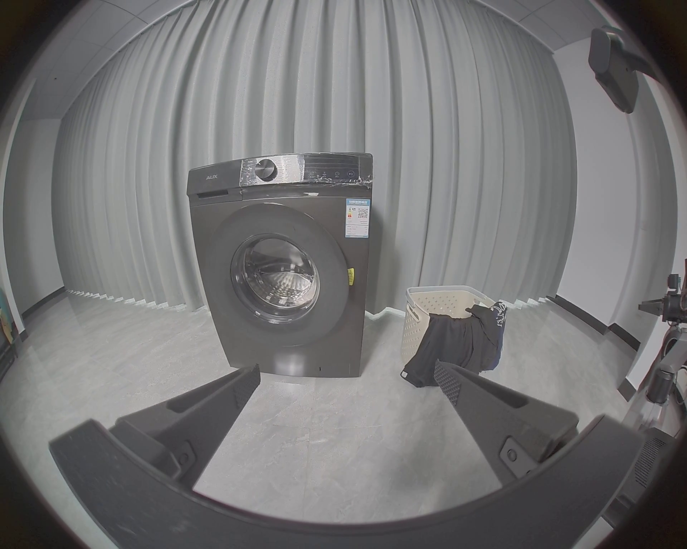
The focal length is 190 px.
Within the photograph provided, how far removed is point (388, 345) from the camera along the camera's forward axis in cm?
95.6

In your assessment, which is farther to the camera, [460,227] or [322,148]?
[460,227]

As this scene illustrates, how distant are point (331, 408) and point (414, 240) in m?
0.980

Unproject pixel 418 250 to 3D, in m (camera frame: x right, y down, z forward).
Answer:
(0.461, -0.147, 1.085)

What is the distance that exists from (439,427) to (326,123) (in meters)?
1.502

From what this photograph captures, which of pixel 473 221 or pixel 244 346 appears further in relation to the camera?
pixel 473 221

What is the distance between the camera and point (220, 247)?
0.510m

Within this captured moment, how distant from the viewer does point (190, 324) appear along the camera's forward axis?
1.021 metres

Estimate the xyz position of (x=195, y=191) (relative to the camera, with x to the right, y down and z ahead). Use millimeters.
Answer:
(-466, -262, 461)

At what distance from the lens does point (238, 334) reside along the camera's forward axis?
654mm

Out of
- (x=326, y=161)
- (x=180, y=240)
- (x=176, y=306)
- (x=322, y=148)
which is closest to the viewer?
(x=326, y=161)

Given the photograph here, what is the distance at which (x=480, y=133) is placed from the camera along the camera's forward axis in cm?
83.2

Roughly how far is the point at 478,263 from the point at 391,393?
3.578ft

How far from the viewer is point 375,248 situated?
1.092 metres

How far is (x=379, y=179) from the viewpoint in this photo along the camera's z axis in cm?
96.5

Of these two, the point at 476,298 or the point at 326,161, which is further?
the point at 476,298

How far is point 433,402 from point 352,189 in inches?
32.61

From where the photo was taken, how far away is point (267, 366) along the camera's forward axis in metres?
0.712

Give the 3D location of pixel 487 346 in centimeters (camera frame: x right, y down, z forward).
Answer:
(55.2, 28.0, 57.6)

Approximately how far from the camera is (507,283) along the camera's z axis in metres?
1.268

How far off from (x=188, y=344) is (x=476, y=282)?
195.1 centimetres

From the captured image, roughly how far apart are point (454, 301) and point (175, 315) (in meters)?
1.853

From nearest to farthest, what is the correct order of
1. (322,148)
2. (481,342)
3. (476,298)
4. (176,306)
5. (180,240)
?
(481,342) → (476,298) → (322,148) → (180,240) → (176,306)
